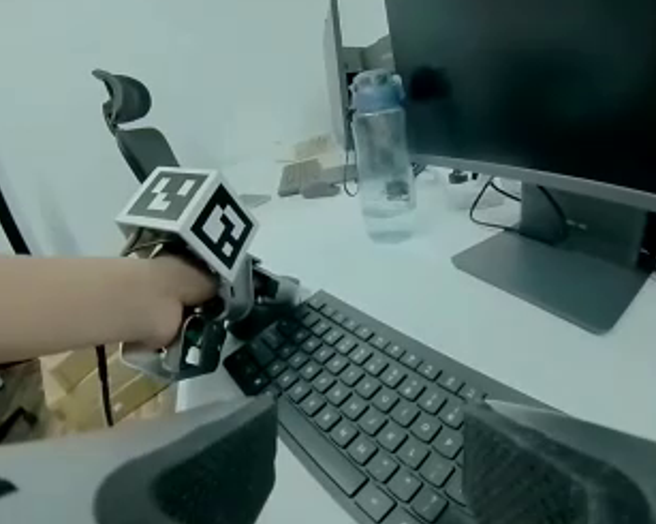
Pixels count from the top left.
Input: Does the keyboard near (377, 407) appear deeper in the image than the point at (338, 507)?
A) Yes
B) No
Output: A) Yes
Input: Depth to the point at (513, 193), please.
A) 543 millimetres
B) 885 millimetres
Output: A) 543 millimetres
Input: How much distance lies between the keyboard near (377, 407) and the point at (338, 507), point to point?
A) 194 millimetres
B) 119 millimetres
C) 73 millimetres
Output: C) 73 millimetres
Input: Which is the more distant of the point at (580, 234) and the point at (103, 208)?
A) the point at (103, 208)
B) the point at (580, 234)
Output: A) the point at (103, 208)
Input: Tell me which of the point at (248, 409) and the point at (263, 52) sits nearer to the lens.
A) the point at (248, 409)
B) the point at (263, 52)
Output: A) the point at (248, 409)
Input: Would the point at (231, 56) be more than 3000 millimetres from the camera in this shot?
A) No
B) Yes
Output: A) No
